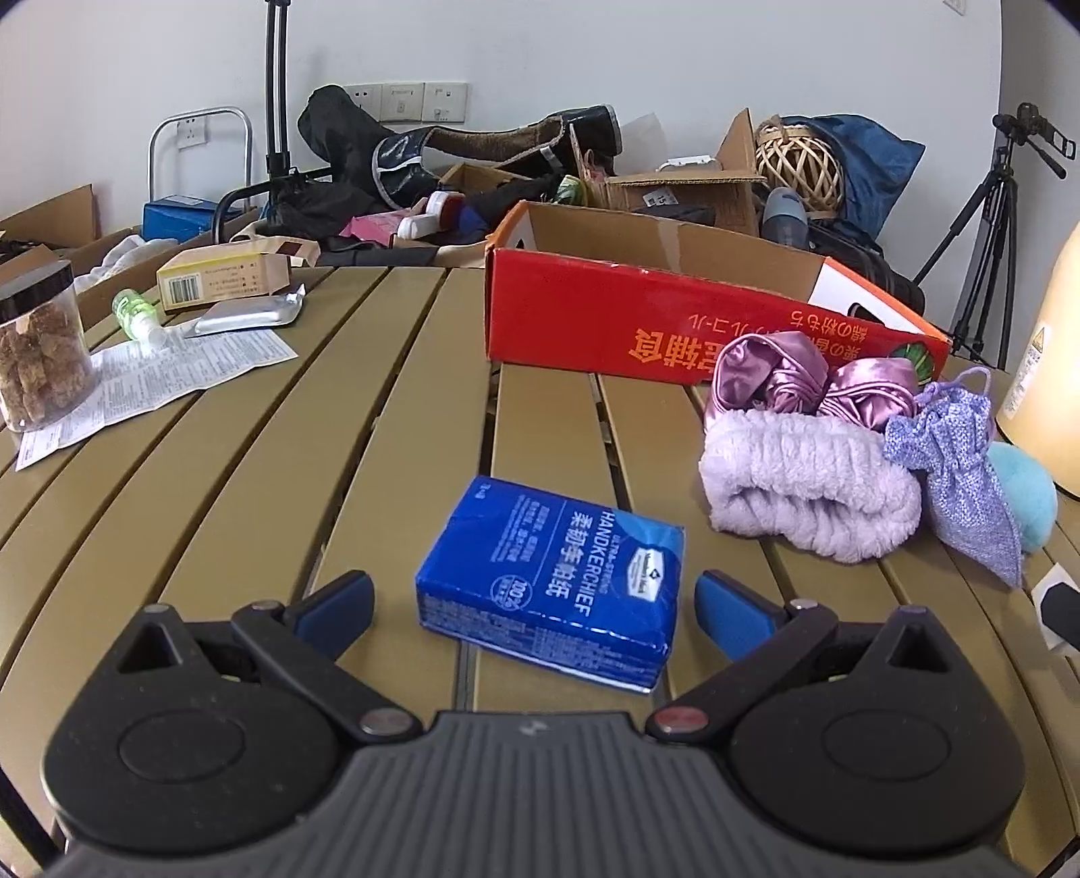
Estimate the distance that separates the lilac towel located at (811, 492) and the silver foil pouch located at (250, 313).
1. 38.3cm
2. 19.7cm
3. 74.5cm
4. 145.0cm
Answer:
1. 38.3cm
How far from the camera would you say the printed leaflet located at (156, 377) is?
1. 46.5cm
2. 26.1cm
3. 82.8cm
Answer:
2. 26.1cm
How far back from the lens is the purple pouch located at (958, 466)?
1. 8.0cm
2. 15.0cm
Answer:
2. 15.0cm
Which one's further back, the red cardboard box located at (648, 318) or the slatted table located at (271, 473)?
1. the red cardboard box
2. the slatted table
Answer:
1. the red cardboard box
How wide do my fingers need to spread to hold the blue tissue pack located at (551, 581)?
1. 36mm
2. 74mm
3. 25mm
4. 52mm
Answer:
2. 74mm
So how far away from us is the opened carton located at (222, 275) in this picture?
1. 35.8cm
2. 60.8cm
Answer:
1. 35.8cm
